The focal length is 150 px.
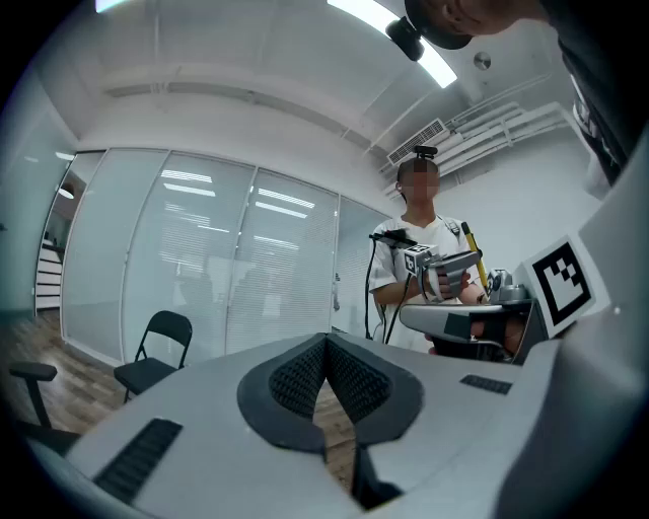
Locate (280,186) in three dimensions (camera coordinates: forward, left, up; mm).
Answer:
(1761, 562, 907)

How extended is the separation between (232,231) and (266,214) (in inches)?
16.38

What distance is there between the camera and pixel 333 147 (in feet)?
7.296

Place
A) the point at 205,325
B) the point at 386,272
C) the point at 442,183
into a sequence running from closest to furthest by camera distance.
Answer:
the point at 386,272
the point at 205,325
the point at 442,183

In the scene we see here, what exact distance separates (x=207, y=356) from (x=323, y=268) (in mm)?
1598

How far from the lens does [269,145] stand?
1727 millimetres

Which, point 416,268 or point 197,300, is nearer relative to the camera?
point 416,268

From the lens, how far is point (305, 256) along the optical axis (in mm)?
1768

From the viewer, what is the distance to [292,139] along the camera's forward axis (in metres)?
1.901

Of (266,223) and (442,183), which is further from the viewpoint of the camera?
(442,183)

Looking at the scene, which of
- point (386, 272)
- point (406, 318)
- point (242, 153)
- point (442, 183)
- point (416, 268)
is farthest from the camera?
point (442, 183)

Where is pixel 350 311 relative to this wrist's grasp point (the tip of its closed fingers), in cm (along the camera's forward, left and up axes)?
(179.8, -31.4, -63.7)

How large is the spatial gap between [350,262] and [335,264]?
244 millimetres

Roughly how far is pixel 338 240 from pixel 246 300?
4.246ft

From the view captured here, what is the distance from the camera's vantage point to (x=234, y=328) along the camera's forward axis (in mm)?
1319

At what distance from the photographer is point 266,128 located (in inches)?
68.23

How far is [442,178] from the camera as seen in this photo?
203.4 cm

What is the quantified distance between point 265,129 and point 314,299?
245.6 cm

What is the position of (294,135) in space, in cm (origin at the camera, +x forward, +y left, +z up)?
(192.7, 46.8, 187.3)

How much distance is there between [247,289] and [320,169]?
6.102 feet

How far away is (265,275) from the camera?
1541 mm

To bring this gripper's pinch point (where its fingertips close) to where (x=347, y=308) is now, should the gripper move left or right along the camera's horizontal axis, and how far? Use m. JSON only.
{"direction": "right", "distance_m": 0.271}

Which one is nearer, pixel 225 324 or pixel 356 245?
pixel 225 324

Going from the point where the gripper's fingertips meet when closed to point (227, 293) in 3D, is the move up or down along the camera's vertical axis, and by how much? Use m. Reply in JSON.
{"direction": "down", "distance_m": 0.290}

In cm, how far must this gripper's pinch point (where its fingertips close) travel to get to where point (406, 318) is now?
9.1

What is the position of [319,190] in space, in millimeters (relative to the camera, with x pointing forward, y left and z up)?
(1998, 77, 945)

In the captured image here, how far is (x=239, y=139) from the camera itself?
1.547m
